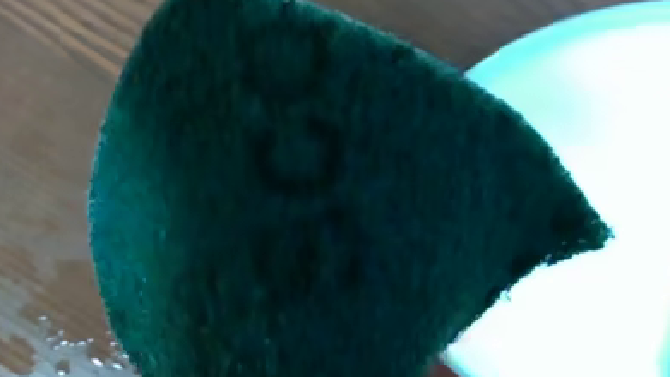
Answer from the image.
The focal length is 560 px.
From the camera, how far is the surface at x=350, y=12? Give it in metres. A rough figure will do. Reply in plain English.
Relative to the camera, the surface at x=350, y=12 sits at a depth of 0.38 m.
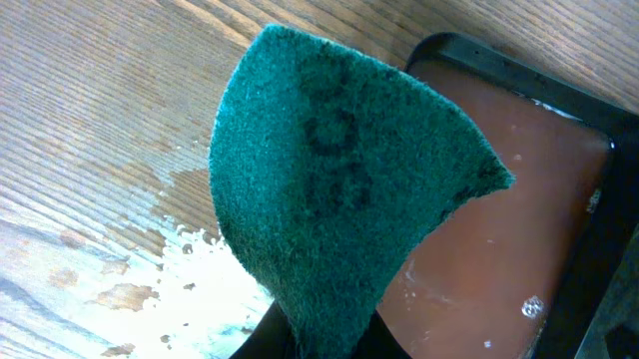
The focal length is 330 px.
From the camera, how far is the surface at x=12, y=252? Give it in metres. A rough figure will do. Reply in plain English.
Relative to the camera, the surface at x=12, y=252 sits at a depth of 0.24 m.
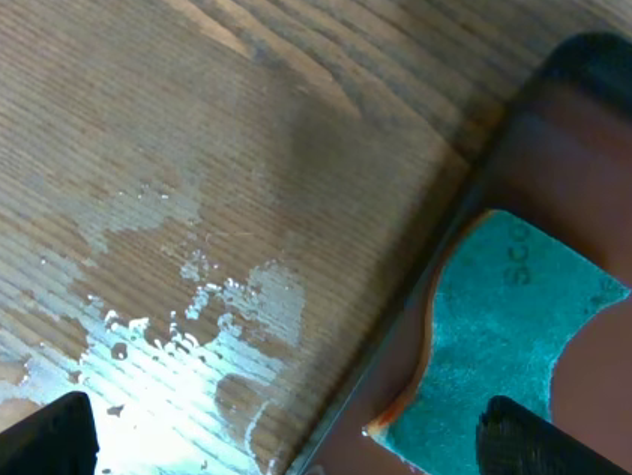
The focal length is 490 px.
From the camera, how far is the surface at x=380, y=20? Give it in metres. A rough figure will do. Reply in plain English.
Relative to the camera, the surface at x=380, y=20 sits at a depth of 0.24 m.
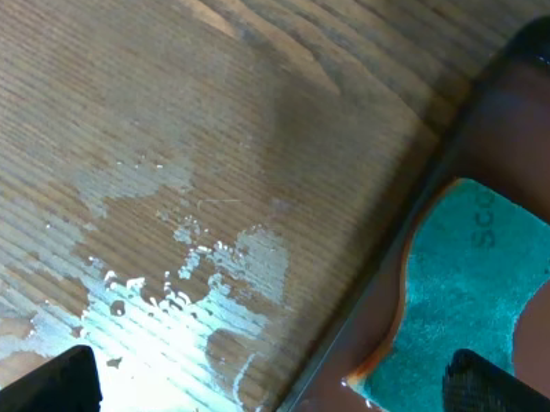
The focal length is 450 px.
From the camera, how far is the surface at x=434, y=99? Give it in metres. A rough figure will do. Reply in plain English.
Relative to the camera, the surface at x=434, y=99 sits at a depth of 0.24 m.
